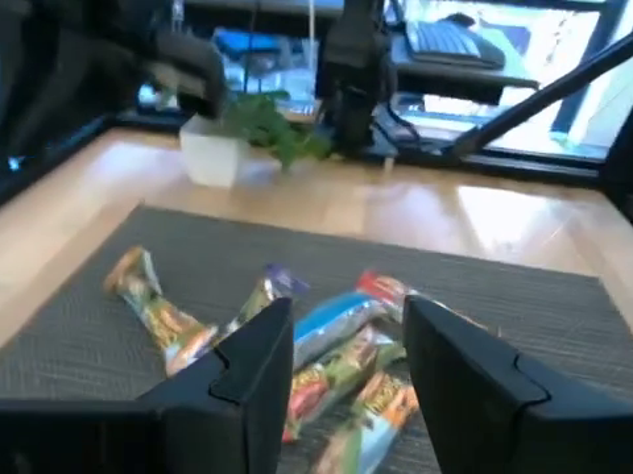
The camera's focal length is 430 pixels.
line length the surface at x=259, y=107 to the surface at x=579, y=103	327.2 cm
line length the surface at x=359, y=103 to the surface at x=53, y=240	39.9 cm
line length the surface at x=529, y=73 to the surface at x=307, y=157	54.5 cm
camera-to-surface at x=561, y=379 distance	6.5 cm
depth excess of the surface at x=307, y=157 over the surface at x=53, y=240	16.0 cm
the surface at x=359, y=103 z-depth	57.1 cm
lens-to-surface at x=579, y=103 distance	302.6 cm
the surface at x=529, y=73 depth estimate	83.9 cm
